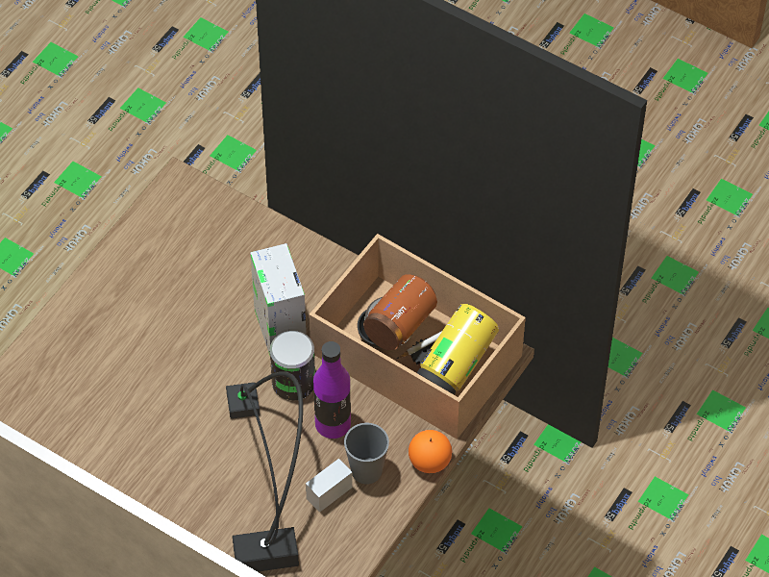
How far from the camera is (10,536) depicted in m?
4.160

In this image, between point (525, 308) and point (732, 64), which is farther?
point (732, 64)

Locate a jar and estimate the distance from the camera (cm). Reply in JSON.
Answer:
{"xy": [458, 348], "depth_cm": 412.6}

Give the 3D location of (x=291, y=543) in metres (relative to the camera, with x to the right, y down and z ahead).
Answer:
(-0.149, 0.410, 4.035)

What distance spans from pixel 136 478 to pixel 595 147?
3.137 feet

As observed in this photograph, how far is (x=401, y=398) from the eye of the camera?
13.808 feet

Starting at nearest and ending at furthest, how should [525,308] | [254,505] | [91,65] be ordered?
[254,505]
[525,308]
[91,65]

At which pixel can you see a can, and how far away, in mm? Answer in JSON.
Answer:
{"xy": [294, 362], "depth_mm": 4148}

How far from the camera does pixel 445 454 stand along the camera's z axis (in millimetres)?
4117

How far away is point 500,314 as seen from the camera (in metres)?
4.217

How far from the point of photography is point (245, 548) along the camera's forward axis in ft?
13.222

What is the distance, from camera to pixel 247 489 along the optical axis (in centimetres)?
414.0

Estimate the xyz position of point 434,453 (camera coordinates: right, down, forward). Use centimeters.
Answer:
(8.1, 27.0, 410.8)

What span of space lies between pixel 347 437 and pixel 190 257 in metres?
0.510

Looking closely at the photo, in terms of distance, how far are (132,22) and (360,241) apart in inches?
39.50

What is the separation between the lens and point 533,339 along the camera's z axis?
15.963 feet

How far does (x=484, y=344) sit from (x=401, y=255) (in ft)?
0.782

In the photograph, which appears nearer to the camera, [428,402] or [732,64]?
[428,402]

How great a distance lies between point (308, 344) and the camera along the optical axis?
4.167 m
